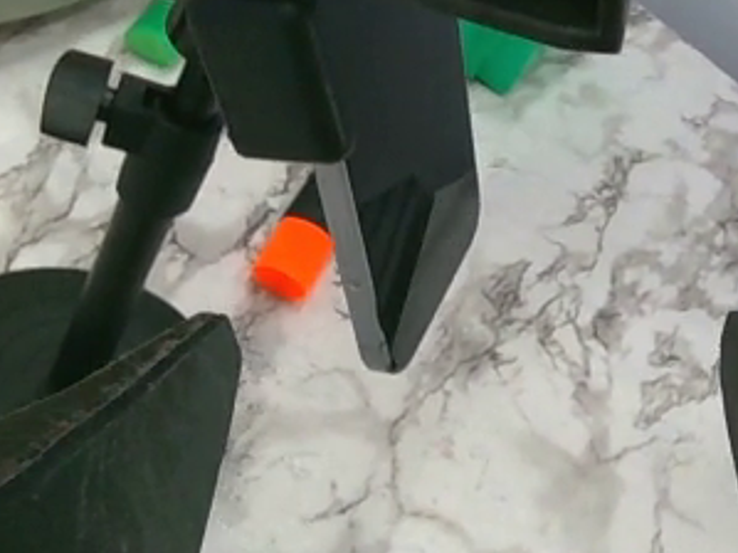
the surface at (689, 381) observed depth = 47.9 centimetres
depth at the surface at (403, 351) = 23.8 centimetres
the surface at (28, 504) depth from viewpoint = 9.4 centimetres
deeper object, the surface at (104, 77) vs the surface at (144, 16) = the surface at (144, 16)
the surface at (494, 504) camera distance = 40.1 centimetres
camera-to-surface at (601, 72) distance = 62.0 centimetres
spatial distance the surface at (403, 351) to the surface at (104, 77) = 10.2 centimetres
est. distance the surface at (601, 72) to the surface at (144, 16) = 29.4 centimetres
